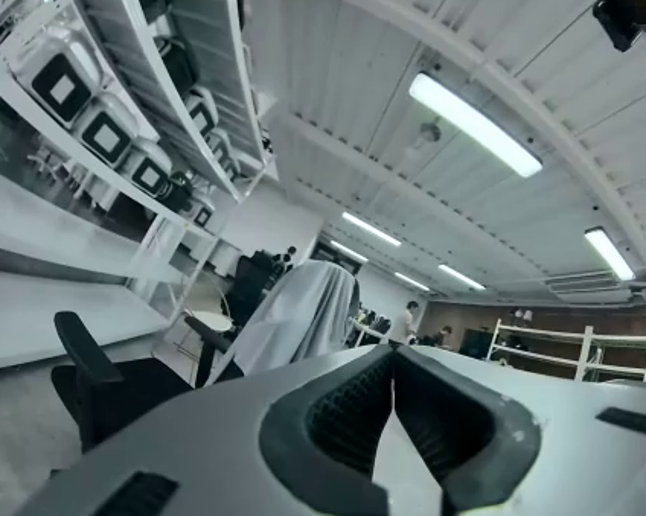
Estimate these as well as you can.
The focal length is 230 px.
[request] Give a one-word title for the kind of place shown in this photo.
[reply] Workshop
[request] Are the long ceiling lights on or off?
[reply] Switched on
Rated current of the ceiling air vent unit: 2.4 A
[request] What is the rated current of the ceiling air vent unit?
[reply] 2.4 A
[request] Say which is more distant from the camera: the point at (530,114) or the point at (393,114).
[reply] The point at (393,114)
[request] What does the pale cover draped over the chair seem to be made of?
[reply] Fabric
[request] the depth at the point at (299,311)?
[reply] 0.46 m
